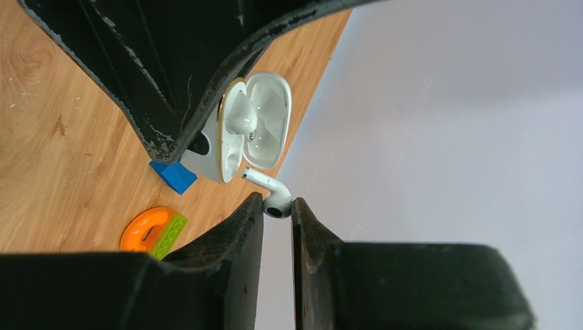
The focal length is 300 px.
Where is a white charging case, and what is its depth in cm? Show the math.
Pixel: (264, 89)
Edges: (215, 181), (283, 79)
Size in the image = sqrt((283 - 215)^2 + (181 - 79)^2) = 123 px
Physical size: about 5.4 cm
Distance = focal length * physical size / size in the image = 300 * 5.4 / 123 = 13.2 cm
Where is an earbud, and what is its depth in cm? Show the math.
Pixel: (278, 201)
Edges: (257, 171), (286, 217)
Size in the image = sqrt((286 - 257)^2 + (217 - 171)^2) = 54 px
Physical size: about 2.5 cm
Distance = focal length * physical size / size in the image = 300 * 2.5 / 54 = 13.9 cm
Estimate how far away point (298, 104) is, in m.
0.696
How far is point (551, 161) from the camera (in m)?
0.537
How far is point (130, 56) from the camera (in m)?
0.089
